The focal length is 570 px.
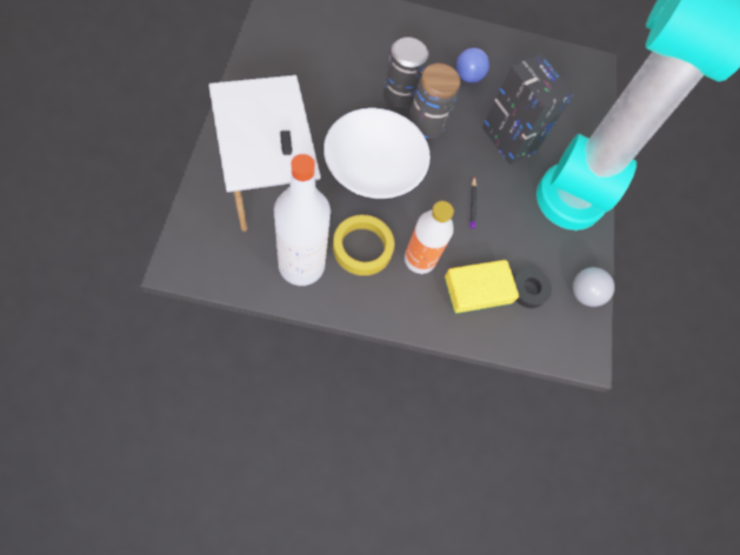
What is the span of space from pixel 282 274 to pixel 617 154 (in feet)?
1.868

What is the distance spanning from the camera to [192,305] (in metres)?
1.550

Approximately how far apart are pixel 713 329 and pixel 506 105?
3.788 ft

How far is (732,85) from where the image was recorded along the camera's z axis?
210.8cm

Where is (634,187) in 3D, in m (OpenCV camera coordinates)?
(0.884, -0.301, 1.872)

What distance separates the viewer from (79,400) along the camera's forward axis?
1.427 m

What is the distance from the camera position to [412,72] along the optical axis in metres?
1.012

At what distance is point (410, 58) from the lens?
3.278 feet

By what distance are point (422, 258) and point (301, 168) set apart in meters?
0.311

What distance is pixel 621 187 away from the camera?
934 millimetres

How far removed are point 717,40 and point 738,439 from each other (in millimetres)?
1311

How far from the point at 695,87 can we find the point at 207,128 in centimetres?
188.5

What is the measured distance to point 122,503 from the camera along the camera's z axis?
1352 millimetres

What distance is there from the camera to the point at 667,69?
2.487 feet

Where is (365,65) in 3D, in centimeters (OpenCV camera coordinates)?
(-0.9, -42.6, 113.8)

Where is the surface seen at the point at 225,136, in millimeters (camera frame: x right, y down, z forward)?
(-213, -208, 844)

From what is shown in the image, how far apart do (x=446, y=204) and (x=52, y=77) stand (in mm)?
1524

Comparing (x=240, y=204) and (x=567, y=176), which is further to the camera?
(x=567, y=176)

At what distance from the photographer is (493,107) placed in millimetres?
1050
